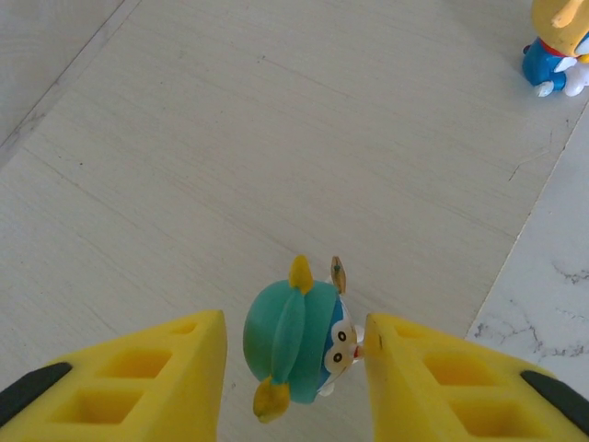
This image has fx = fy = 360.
Ranking the orange toy at x=555, y=41 and the teal toy at x=296, y=343 by depth, the farther comes out as the orange toy.
From the viewpoint of this photo, the surface at x=392, y=61 is 14.3 cm away.
From the viewpoint of this photo, the marble bench at x=552, y=304 is 16.5 cm away.
The estimated distance from the marble bench at x=552, y=304 to the orange toy at x=555, y=41 is 11.8 cm.
Relative to the camera, the surface at x=242, y=169 sits at a depth of 14.1 cm.
The range from the camera to the surface at x=269, y=381 is 7.4 cm.
